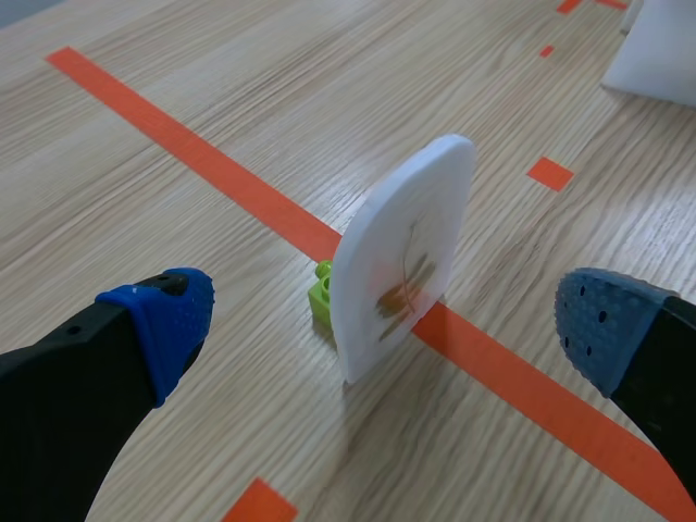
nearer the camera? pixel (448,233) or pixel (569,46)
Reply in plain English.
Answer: Pixel (448,233) is closest.
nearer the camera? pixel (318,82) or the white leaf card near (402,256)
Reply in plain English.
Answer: The white leaf card near (402,256) is closest.
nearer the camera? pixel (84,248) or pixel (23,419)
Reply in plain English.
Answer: Pixel (23,419) is closest.
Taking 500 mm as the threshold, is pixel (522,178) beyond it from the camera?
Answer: Nope.
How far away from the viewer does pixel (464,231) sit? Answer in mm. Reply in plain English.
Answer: Looks like 216 mm.
